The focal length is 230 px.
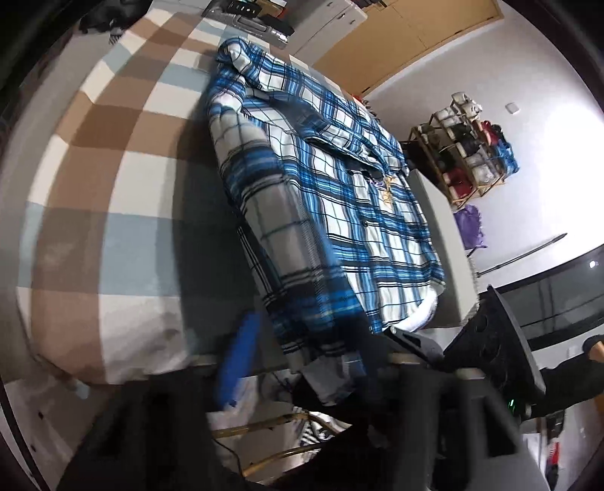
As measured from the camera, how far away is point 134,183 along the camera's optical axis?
0.13m

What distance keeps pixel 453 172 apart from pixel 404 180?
1075mm

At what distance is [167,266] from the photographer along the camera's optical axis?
0.441ft

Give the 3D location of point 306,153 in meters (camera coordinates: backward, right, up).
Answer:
(-0.268, 0.005, 0.128)

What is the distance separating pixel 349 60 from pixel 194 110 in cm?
205.7

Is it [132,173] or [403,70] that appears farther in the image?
[403,70]

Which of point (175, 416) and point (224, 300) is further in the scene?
point (224, 300)

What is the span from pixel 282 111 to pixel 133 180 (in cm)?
20.7

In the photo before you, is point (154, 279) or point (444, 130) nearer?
point (154, 279)

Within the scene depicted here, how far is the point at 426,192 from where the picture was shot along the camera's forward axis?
0.49 meters

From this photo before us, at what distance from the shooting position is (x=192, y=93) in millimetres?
177

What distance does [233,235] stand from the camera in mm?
173

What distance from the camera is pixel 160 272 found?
130 millimetres

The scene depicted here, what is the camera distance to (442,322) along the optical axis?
477mm

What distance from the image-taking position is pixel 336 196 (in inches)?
11.23

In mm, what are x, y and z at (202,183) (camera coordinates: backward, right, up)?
(-165, -78, 58)

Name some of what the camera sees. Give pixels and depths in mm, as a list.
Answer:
- shoe rack [468, 150]: 1055 mm

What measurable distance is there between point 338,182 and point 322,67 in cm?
194.0
